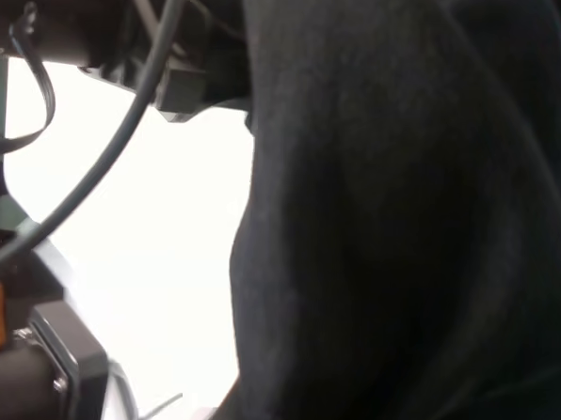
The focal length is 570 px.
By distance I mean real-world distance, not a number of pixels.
What is the direct line distance between the point at (x=183, y=307) and the point at (x=216, y=207)? A rough figure will do.
9 cm
distance from camera to the point at (x=89, y=113)? A rough figure will do.
52 cm
Which is the more distant of the point at (x=78, y=142) and the point at (x=152, y=269)?
The point at (x=78, y=142)
Estimate, in the real 3D scene, the distance from the point at (x=78, y=142) to the point at (x=152, y=269). A rough figure will do.
16 cm
Of the point at (x=142, y=268) and the point at (x=216, y=207), which is a longer way from the camera?
The point at (x=142, y=268)
